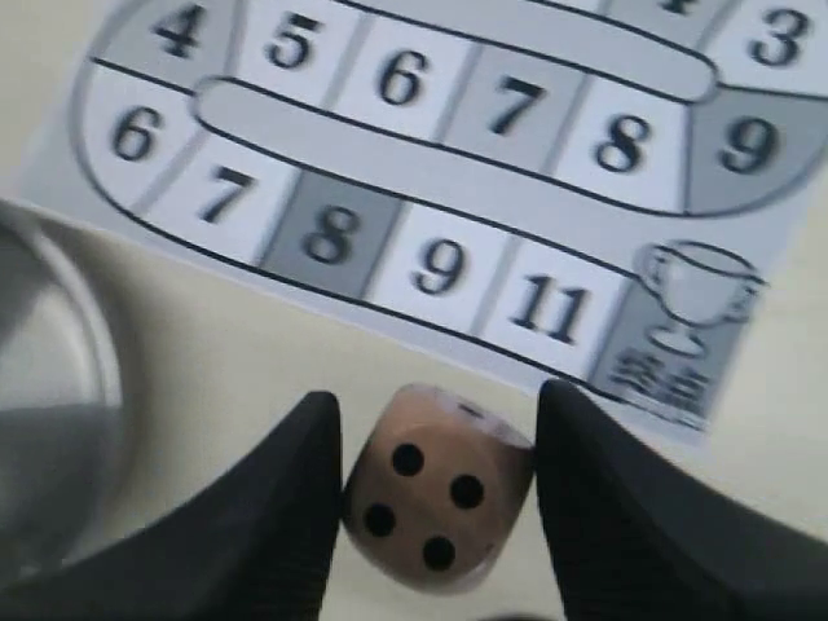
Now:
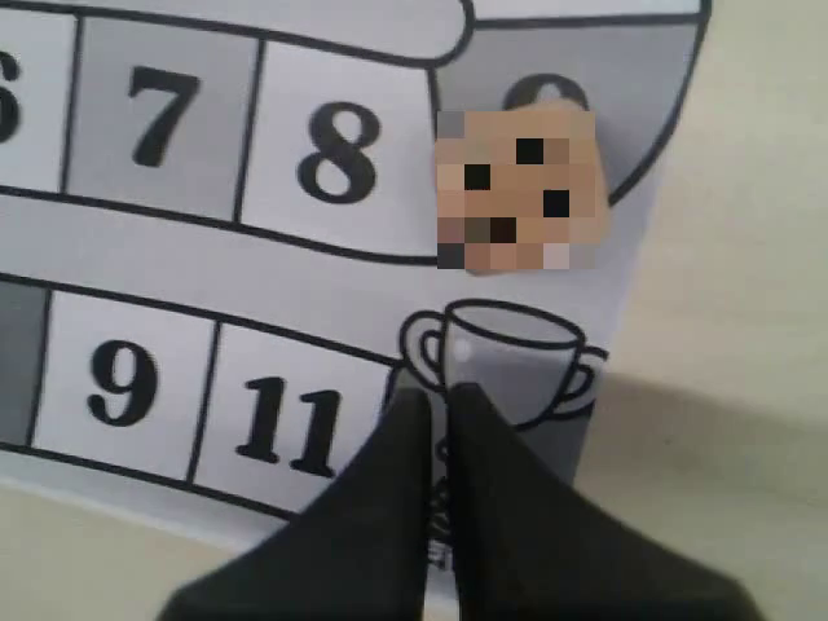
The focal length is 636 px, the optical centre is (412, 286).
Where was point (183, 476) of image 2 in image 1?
[471, 333]
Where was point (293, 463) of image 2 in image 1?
[547, 333]
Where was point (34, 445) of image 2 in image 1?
[365, 300]
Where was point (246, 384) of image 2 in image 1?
[524, 277]
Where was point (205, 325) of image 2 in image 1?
[510, 235]
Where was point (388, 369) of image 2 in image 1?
[626, 279]
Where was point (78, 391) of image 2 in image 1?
[406, 269]
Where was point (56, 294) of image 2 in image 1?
[414, 202]
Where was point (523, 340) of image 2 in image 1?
[720, 273]
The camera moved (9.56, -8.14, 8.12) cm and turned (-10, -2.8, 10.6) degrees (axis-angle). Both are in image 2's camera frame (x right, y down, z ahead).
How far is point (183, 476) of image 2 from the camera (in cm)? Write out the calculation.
Match in image 1: (471, 333)
Lens distortion: small
Without the rotation = (471, 333) rotated by (10, 2.8, -10.6) degrees = (500, 208)
Shift in x = 500 - 183 = 317 px
Pixels from centre = 500 - 412 = 88 px
Depth = (focal length * move right - pixels from centre * move ahead) / shift = (636 * 9.56 - 88 * 8.12) / 317 = (6080.16 - 714.56) / 317 = 5365.6 / 317 = 16.9 cm
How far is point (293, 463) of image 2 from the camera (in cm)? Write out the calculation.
Match in image 1: (547, 333)
Lens distortion: small
Without the rotation = (547, 333) rotated by (10, 2.8, -10.6) degrees = (577, 193)
Shift in x = 577 - 293 = 284 px
Pixels from centre = 577 - 412 = 165 px
Depth = (focal length * move right - pixels from centre * move ahead) / shift = (636 * 9.56 - 165 * 8.12) / 284 = (6080.16 - 1339.8) / 284 = 4740.36 / 284 = 16.7 cm
